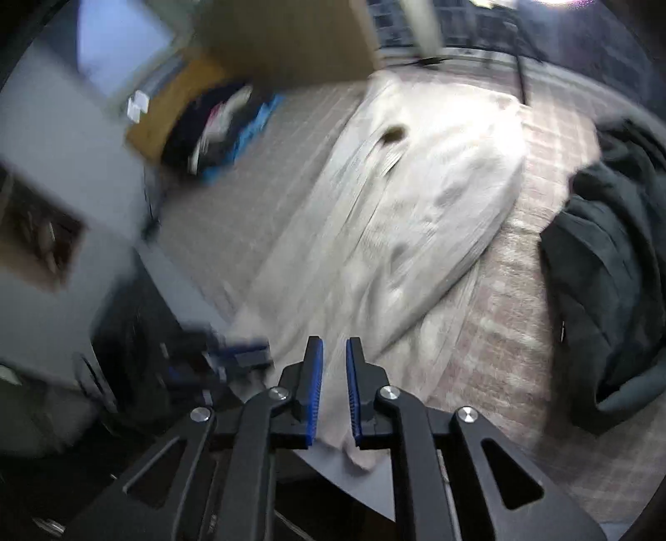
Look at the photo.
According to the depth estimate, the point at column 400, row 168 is 29.4 cm from the camera.
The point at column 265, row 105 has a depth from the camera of 51.5 cm.
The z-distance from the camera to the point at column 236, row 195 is 44.3 cm.
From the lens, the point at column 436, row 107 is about 31.7 cm away.
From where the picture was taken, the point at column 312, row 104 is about 47.9 cm away.
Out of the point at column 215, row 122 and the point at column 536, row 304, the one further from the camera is the point at column 215, row 122.
